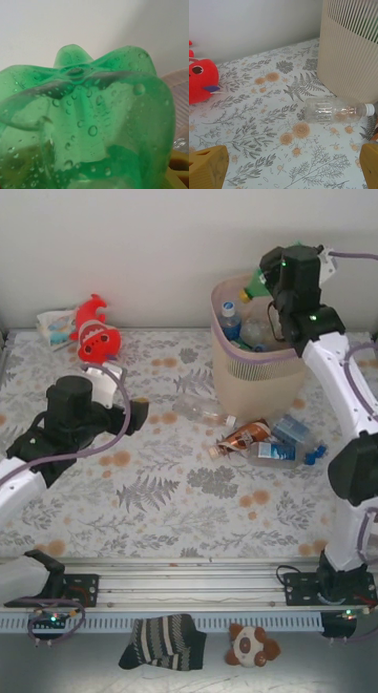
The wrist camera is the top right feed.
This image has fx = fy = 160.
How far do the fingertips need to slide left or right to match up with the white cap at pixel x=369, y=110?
Probably 7.1 inches to the right.

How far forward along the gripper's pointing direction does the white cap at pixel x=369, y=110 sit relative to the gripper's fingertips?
9.7 inches more.

